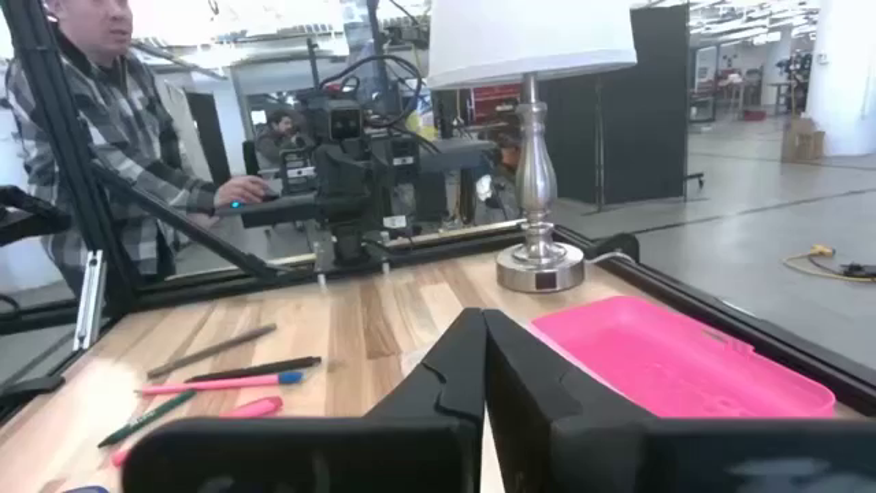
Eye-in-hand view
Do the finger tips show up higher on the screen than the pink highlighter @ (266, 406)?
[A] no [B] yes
[B]

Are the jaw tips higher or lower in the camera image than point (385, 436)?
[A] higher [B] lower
[A]

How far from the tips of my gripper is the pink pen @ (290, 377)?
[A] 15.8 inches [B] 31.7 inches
[A]

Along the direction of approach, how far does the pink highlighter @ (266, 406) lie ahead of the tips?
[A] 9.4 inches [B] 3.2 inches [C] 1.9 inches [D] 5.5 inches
[A]

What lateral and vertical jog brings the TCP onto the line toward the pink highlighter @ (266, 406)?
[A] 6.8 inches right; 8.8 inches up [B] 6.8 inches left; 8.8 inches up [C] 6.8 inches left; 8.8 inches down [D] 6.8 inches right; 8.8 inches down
[C]

